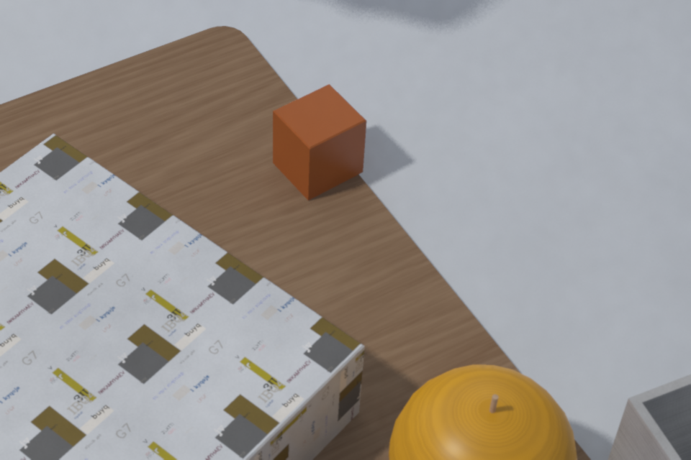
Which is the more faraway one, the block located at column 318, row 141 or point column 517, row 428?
It's the block located at column 318, row 141.
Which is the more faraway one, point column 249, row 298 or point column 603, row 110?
It's point column 603, row 110.
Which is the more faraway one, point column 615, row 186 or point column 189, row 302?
It's point column 615, row 186.
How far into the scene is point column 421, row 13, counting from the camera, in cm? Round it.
Close to 89 centimeters.
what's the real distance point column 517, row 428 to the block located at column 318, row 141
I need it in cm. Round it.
It comes to 21 centimeters.
